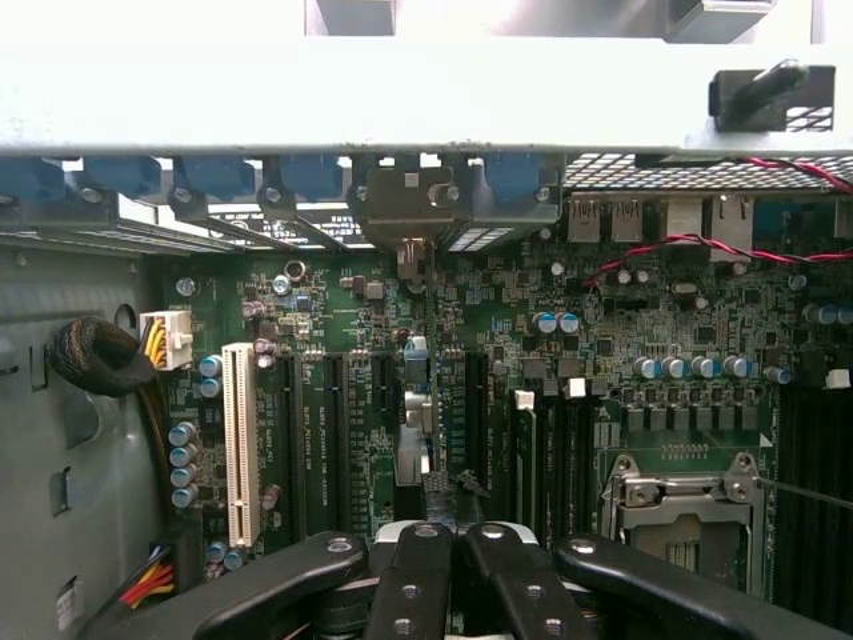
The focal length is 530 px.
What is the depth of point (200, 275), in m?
0.227
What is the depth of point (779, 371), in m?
0.233
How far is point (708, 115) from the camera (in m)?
0.080
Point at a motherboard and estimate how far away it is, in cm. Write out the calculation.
Position in the image: (603, 400)
Opposite edges: (168, 381), (779, 401)
Span in pixels = √((779 − 168)² + (401 − 381)²) = 611 px
True span ≈ 27.4 cm
Depth = focal length × true span ÷ span in pixels = 530 × 27.4 ÷ 611 = 23.8 cm
